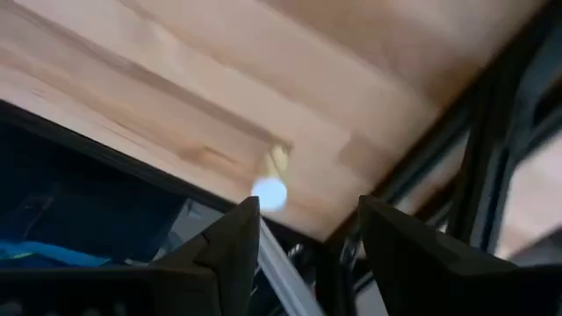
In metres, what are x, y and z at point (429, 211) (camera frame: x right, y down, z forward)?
(0.131, 0.048, 0.259)

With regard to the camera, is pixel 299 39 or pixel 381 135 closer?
pixel 299 39

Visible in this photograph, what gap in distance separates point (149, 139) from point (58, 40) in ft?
0.342

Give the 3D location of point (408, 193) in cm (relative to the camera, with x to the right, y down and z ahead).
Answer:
(11.1, 3.2, 25.8)

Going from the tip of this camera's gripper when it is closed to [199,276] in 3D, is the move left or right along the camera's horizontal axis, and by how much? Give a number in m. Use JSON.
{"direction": "left", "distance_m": 0.026}

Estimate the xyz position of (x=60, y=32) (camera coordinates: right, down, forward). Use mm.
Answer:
(-182, -101, 225)

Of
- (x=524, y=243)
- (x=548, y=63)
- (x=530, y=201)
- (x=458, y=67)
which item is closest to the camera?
(x=548, y=63)

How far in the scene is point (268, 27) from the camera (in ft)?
0.684

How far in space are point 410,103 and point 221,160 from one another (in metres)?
0.179

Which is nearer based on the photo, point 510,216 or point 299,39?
point 299,39

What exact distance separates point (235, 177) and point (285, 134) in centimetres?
7.4

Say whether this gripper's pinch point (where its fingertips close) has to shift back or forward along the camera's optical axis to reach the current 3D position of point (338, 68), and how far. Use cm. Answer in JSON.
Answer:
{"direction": "forward", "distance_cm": 11.1}

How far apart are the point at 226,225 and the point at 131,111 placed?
0.754ft

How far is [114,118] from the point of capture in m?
0.265

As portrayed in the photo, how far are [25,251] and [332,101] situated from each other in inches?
30.68

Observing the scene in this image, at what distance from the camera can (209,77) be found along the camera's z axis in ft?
0.770

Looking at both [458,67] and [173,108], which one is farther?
[173,108]

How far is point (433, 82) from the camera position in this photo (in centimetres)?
21.8

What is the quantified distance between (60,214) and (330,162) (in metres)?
0.651

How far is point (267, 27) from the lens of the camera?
209 mm

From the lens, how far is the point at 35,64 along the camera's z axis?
24.3cm

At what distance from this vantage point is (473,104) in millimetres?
213

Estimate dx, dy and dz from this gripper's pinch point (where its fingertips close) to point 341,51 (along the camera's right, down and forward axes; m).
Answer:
(0.030, -0.099, 0.104)

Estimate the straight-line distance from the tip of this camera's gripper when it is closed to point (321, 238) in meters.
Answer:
0.234

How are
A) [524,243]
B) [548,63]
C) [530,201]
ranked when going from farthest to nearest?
[524,243] > [530,201] > [548,63]

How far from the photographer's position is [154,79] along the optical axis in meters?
0.240

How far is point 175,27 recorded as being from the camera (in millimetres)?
215
